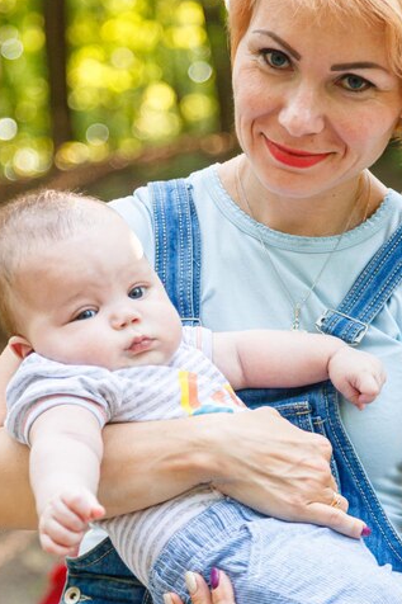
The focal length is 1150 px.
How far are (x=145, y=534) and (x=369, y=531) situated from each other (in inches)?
16.5

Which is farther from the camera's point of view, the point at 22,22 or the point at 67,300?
the point at 22,22

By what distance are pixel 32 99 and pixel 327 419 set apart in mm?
13466

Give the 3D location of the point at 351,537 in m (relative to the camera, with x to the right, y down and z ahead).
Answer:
(0.27, 0.43, 2.08)

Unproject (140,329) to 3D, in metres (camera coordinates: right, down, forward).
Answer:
(-0.11, 0.05, 2.12)

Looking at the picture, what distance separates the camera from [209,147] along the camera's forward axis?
1006 centimetres

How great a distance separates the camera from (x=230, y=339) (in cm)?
232

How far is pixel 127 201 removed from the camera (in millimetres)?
2474

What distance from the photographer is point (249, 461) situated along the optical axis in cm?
206

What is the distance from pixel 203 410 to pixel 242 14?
0.84m

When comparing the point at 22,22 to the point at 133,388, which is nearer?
the point at 133,388

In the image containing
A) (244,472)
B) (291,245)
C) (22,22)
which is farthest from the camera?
(22,22)

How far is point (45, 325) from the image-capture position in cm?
212

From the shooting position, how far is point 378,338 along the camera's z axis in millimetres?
2336

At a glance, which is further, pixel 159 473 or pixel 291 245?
pixel 291 245

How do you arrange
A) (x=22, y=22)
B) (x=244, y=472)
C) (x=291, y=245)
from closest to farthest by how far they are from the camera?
(x=244, y=472) → (x=291, y=245) → (x=22, y=22)

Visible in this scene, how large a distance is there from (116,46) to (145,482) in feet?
45.0

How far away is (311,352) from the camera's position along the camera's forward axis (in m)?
2.28

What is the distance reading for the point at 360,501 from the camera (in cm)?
226

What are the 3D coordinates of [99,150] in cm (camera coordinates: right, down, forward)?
(-134, -199, 1517)

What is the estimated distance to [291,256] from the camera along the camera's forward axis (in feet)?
8.16

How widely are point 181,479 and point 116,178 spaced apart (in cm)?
785

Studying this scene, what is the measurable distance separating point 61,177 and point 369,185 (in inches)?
303
